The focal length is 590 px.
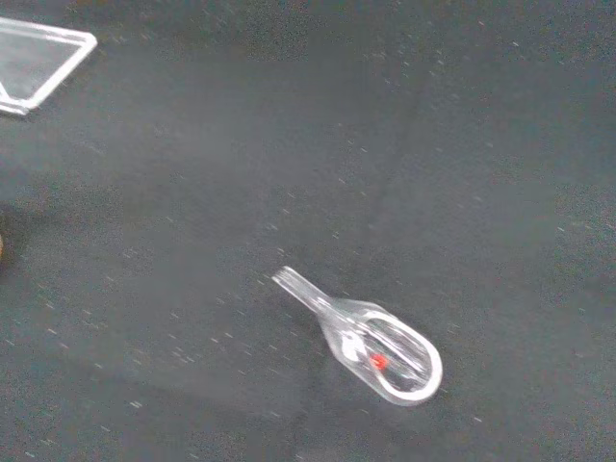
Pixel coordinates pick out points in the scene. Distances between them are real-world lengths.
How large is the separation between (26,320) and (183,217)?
0.359ft

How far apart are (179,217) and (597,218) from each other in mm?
261

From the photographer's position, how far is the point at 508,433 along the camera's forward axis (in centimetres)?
28.5

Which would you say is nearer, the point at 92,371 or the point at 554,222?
the point at 92,371

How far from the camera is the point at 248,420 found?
297mm

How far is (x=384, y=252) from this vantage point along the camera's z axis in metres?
0.356

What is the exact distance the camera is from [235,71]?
1.559 ft

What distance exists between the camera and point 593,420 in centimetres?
28.6

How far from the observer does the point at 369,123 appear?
427mm

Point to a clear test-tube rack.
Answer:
(39, 63)

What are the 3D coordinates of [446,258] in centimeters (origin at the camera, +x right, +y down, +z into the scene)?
(8.0, 1.6, 35.0)

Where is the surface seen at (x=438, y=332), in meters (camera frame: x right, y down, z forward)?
(0.069, 0.055, 0.320)

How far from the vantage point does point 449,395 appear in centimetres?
29.8

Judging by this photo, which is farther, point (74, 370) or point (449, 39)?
point (449, 39)

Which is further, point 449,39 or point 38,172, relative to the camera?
point 449,39

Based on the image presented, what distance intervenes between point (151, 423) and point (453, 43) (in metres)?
0.365

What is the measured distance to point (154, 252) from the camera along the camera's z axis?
367mm

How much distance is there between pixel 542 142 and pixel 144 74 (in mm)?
309

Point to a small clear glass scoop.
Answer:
(372, 343)
